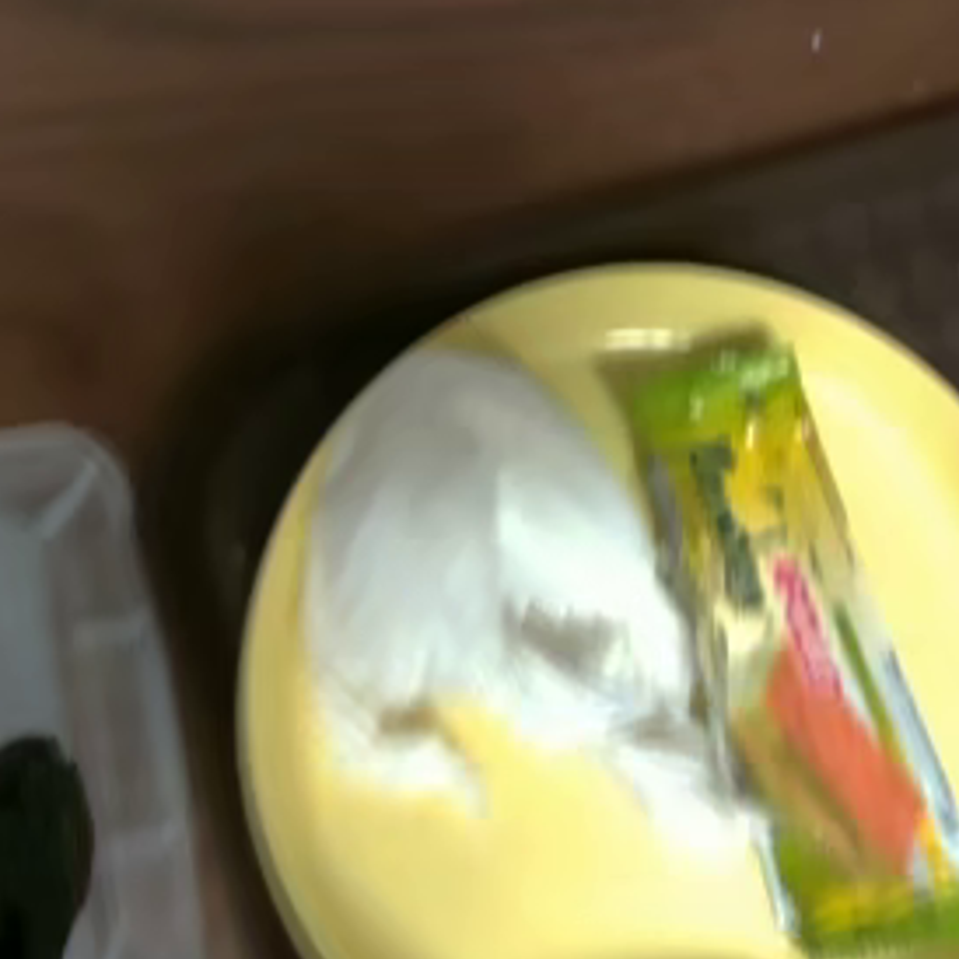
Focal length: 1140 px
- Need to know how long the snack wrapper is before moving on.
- 0.134 m
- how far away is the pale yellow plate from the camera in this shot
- 0.243 m
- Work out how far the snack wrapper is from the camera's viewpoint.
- 0.239 m
